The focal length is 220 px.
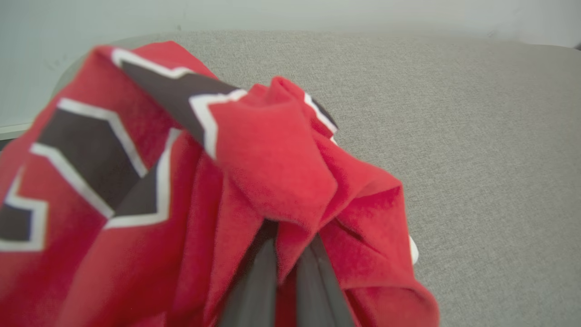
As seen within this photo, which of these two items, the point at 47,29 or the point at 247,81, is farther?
the point at 47,29

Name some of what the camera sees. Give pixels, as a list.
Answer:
- jersey (272, 172)

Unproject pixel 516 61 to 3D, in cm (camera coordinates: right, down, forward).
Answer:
(30.6, -16.0, 27.0)

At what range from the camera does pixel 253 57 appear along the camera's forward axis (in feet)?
0.66

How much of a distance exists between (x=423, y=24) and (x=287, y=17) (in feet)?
0.79

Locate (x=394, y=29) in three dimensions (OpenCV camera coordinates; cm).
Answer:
(18.5, -26.3, 36.8)

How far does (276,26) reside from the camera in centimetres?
33.7

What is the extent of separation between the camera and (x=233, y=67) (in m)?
0.19

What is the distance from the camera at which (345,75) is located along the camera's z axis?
0.20 meters

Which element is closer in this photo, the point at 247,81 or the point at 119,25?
the point at 247,81

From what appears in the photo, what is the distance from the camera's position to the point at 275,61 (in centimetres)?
20.2

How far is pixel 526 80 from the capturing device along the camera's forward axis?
0.808 feet

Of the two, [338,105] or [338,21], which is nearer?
[338,105]

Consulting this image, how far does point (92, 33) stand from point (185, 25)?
0.13m

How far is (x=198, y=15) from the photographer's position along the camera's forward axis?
301 millimetres

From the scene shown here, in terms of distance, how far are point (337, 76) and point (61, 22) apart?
1.192 ft

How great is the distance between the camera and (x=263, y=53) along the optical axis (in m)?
0.20

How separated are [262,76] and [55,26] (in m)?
0.31
